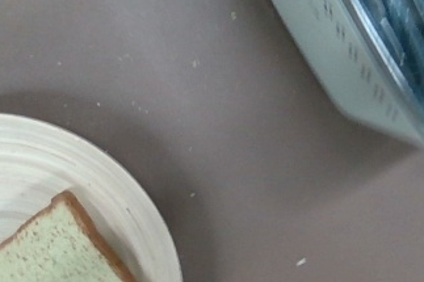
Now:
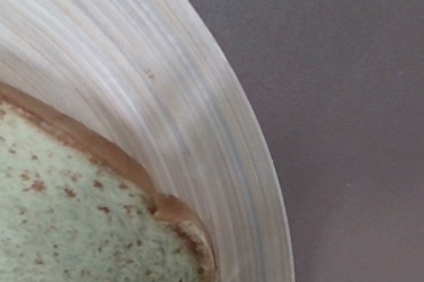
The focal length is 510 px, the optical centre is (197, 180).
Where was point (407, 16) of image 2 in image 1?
[269, 266]
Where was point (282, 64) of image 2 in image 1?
[211, 265]
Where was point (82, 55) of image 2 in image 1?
[135, 246]
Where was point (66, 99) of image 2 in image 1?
[123, 255]
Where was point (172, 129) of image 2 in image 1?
out of view
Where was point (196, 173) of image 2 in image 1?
out of view
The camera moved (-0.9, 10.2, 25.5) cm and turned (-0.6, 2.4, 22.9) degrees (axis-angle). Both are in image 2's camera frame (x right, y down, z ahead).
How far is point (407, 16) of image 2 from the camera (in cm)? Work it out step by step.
In image 1: (269, 266)
Lens distortion: small
With the camera's turn undone = (269, 266) rotated by (0.6, -2.4, -22.9) degrees = (274, 230)
Parallax in y = 230 − 16 = 214 px
Pixels from centre = 230 − 180 = 50 px
Depth = (focal length × move down − pixels from centre × move ahead) / parallax = (510 × 10.2 − 50 × 25.5) / 214 = (5202 − 1275) / 214 = 3927 / 214 = 18.4 cm
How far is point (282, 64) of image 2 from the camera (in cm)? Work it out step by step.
In image 1: (211, 265)
Lens distortion: small
With the camera's turn undone = (211, 265) rotated by (0.6, -2.4, -22.9) degrees = (221, 252)
Parallax in y = 252 − 64 = 188 px
Pixels from centre = 252 − 180 = 72 px
Depth = (focal length × move down − pixels from centre × move ahead) / parallax = (510 × 10.2 − 72 × 25.5) / 188 = (5202 − 1836) / 188 = 3366 / 188 = 17.9 cm
